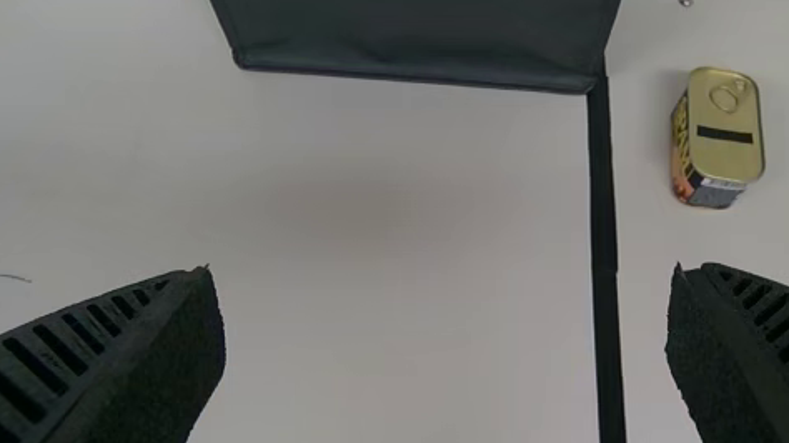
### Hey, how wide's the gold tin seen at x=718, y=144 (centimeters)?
~6.5cm

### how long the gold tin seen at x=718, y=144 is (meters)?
~0.107m

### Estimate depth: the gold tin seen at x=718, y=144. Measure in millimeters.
~477mm

